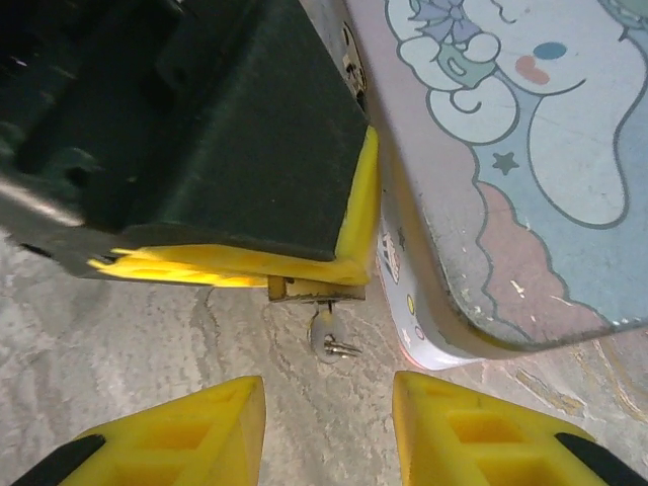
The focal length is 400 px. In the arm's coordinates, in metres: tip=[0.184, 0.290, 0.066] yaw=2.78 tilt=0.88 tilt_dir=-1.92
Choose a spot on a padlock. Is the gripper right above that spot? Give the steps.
Padlock: pixel (316, 291)
Where the gripper would land: (332, 404)
Gap right in the image ≈ -0.003 m
Gap up in the image ≈ 0.027 m
Image right, in the arm's axes = (cos(yaw), sin(yaw)) = (cos(2.78), sin(2.78)) = (-0.935, 0.354)
Image up, in the arm's axes = (-sin(yaw), cos(yaw)) = (-0.354, -0.935)
Move = gap right · image right + gap up · image up = -0.003 · (-0.935, 0.354) + 0.027 · (-0.354, -0.935) = (-0.007, -0.026) m
Target = tip + move = (0.184, 0.290) + (-0.007, -0.026) = (0.177, 0.264) m
Distance to move = √((-0.007)² + (-0.026)²) = 0.027 m
Lined up (within 0.02 m)? 0.027 ≥ 0.02, so no
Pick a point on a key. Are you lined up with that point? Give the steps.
Key: pixel (329, 339)
Where the gripper would land: (332, 404)
Gap right in the image ≈ 0.000 m
Gap up in the image ≈ 0.022 m
Image right, in the arm's axes = (cos(yaw), sin(yaw)) = (cos(2.78), sin(2.78)) = (-0.935, 0.354)
Image up, in the arm's axes = (-sin(yaw), cos(yaw)) = (-0.354, -0.935)
Move = gap right · image right + gap up · image up = 0.000 · (-0.935, 0.354) + 0.022 · (-0.354, -0.935) = (-0.008, -0.021) m
Target = tip + move = (0.184, 0.290) + (-0.008, -0.021) = (0.176, 0.269) m
Distance to move = √((-0.008)² + (-0.021)²) = 0.022 m
Lined up (within 0.02 m)? 0.022 ≥ 0.02, so no
